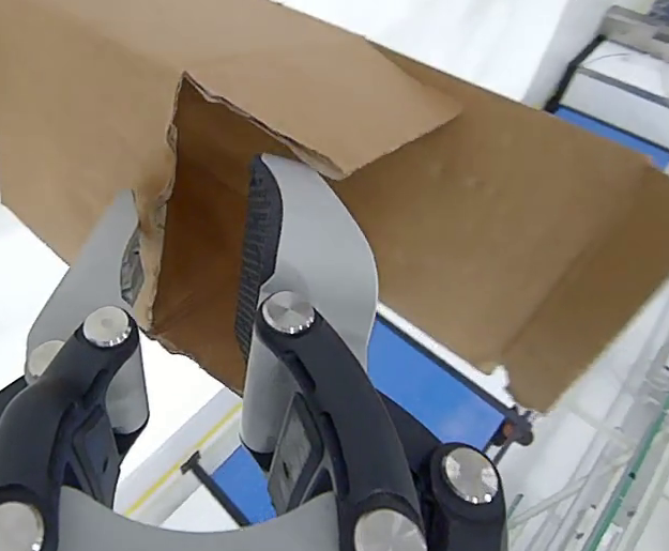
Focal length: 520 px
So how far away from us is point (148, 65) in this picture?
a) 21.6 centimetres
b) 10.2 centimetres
b)
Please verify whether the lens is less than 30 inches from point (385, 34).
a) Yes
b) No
a)
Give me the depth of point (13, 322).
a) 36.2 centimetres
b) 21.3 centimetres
b)
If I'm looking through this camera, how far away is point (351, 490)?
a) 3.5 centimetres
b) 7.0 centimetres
b)
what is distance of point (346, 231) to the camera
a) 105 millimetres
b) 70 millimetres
a)
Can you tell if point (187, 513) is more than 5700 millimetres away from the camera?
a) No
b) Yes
a)
